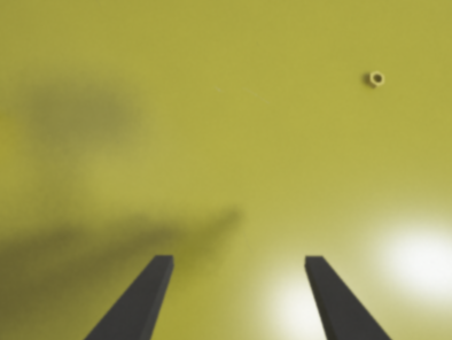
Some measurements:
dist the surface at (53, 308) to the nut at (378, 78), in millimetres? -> Straight line: 235mm.
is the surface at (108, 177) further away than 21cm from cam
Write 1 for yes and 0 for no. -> 0
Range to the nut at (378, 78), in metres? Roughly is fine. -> It's roughly 0.18m from the lens.
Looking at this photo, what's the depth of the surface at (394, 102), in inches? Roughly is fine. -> 7in, roughly.
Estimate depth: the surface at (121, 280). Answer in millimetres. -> 152mm from the camera.
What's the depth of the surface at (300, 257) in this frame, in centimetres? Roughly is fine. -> I'd estimate 16cm.
